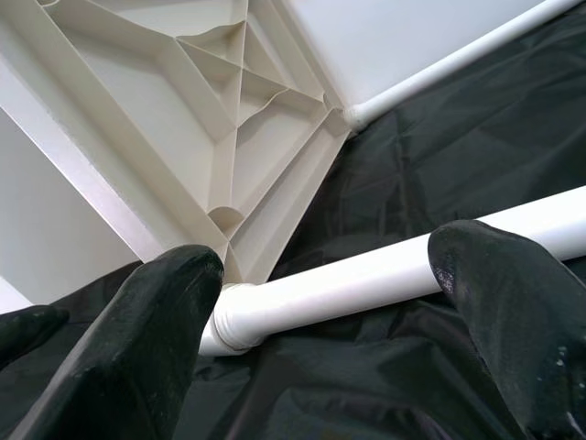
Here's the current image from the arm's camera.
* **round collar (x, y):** <241, 315>
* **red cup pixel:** Red cup not visible
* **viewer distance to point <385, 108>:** 683 mm
